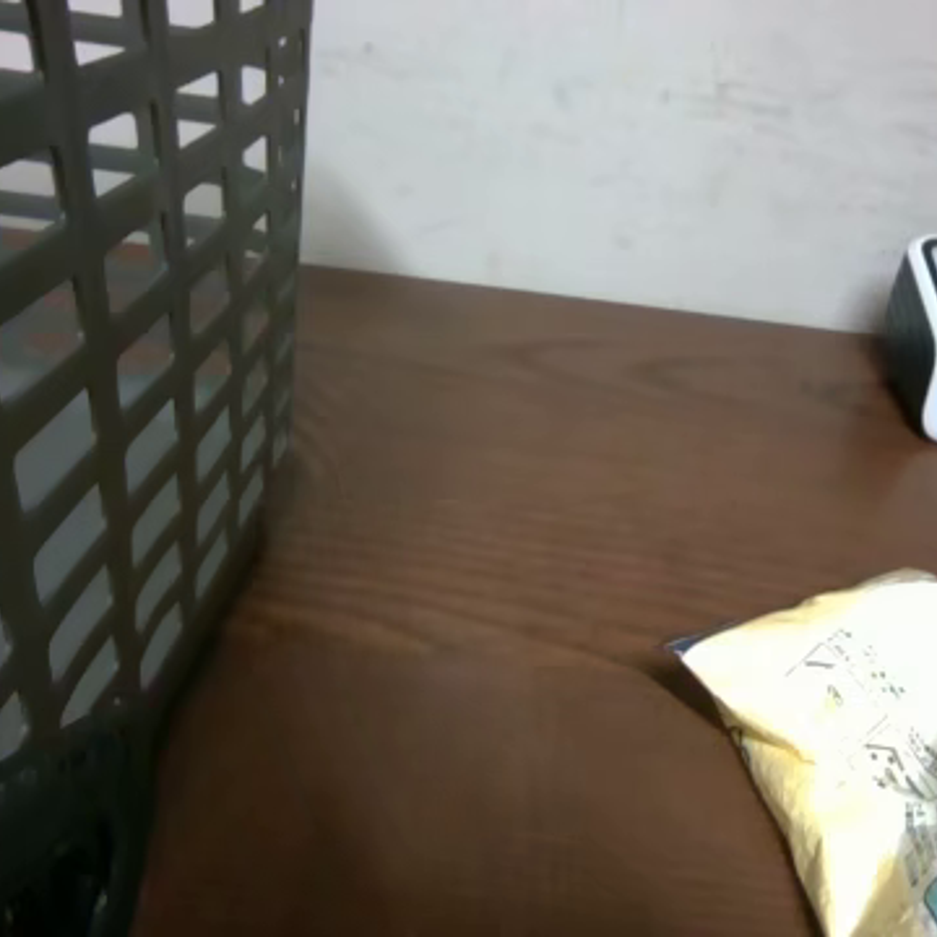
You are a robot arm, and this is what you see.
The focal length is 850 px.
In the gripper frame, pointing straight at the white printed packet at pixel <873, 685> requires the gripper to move down.
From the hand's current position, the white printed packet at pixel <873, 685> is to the right.
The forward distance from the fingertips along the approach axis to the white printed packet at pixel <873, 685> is 5in.
